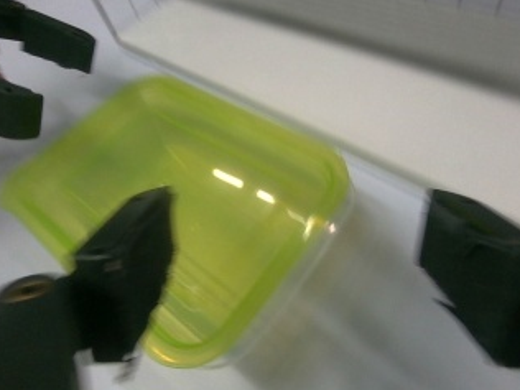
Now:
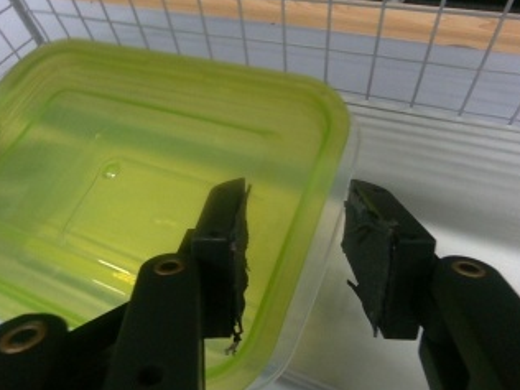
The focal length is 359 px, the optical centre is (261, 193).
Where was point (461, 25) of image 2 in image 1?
out of view
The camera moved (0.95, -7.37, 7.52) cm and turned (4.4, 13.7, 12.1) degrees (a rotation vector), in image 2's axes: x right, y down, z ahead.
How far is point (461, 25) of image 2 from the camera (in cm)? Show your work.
Same point in image 1: out of view, so can't triangulate
Depth: about 26.8 cm
